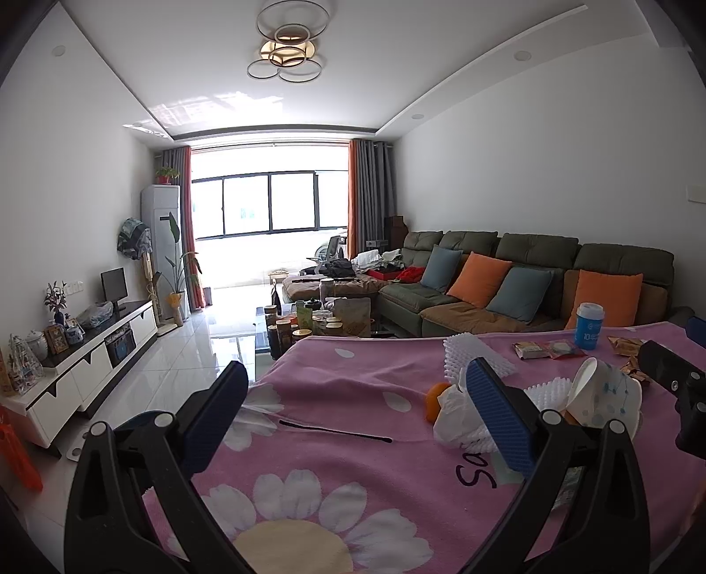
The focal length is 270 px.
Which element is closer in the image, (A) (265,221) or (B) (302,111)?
(B) (302,111)

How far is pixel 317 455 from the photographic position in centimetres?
21.8

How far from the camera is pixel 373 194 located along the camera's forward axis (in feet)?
11.990

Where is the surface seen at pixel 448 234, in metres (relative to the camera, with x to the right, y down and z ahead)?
(0.880, -0.479, 2.449)

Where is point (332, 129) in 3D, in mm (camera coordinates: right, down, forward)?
(-312, -2006, 3091)

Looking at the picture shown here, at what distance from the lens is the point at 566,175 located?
1325mm

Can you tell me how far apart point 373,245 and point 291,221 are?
1886 millimetres

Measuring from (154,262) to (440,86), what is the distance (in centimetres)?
351.1

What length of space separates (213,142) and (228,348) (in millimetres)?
2688

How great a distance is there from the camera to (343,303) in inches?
47.51

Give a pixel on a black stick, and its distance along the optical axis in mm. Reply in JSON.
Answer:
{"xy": [336, 431], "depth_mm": 253}

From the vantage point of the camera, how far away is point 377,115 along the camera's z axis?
2842mm

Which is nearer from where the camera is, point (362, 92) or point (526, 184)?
point (526, 184)

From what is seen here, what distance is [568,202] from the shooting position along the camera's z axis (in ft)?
4.437

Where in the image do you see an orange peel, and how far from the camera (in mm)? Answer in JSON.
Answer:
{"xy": [435, 400], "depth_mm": 264}

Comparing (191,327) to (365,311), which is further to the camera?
(191,327)

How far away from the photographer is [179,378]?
1.577 meters

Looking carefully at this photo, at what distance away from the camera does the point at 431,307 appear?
1752 millimetres

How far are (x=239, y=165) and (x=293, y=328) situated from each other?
12.464 ft
